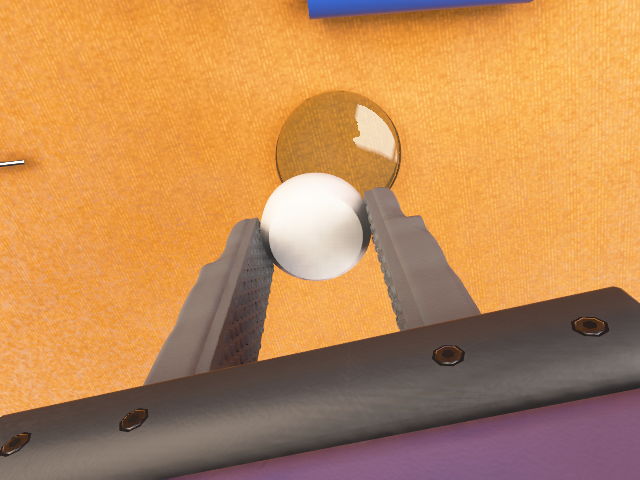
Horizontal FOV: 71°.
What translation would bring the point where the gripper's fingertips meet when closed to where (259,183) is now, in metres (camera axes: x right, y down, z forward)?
(-0.040, -0.034, 0.118)

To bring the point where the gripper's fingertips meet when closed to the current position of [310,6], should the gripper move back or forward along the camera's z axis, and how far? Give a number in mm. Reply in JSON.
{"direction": "forward", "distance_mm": 45}

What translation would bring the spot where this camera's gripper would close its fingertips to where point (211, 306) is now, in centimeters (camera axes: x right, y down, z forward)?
(-2.8, 2.2, -6.5)

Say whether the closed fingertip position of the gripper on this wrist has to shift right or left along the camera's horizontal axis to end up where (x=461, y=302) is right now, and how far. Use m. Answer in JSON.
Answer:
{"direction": "right", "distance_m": 0.031}

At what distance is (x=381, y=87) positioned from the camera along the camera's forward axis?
27.9 cm

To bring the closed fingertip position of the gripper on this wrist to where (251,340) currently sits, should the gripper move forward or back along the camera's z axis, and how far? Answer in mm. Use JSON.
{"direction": "back", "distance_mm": 54}

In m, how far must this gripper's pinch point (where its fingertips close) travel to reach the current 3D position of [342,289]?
0.16

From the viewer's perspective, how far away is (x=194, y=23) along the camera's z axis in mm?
263

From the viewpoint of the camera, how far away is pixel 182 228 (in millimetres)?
316

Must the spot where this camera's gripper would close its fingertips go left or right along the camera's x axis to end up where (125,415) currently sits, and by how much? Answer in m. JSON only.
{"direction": "left", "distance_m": 0.031}

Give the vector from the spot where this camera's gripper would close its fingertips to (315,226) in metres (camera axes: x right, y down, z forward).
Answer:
(-0.001, -0.001, -0.019)

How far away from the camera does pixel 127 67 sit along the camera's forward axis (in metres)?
0.27

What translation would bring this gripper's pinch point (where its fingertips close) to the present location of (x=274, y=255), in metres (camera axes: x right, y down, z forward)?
(-0.017, 0.010, -0.012)

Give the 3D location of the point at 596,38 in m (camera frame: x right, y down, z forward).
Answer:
(0.167, -0.121, 0.269)

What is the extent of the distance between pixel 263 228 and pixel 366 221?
40mm

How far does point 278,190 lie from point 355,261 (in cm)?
4.1

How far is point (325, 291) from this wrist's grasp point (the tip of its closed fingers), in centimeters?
15.9

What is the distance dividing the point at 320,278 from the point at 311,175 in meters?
0.04

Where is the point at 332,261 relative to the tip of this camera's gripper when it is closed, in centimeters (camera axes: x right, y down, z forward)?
(0.6, 1.2, -1.1)

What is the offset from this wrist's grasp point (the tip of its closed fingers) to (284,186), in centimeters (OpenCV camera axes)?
(-1.2, -1.6, -1.6)
